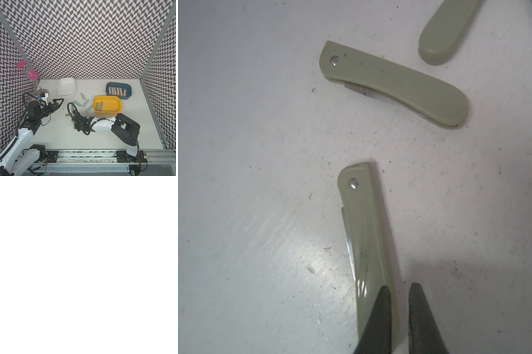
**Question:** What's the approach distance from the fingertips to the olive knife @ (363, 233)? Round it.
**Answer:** Around 2 cm to go.

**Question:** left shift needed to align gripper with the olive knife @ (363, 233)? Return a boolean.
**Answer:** True

